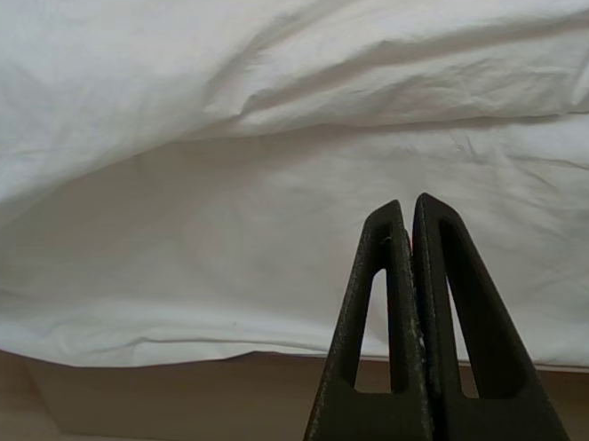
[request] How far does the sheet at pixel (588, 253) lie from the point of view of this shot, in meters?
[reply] 0.485m or so.
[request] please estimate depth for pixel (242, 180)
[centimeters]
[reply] It's roughly 50.3cm from the lens.
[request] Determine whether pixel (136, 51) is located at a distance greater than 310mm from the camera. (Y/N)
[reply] Y
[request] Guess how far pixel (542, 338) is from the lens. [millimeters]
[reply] 531mm.
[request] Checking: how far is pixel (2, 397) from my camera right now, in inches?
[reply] Estimated at 37.3in.
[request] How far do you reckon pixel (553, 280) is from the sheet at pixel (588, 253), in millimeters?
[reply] Around 40mm, point to point.
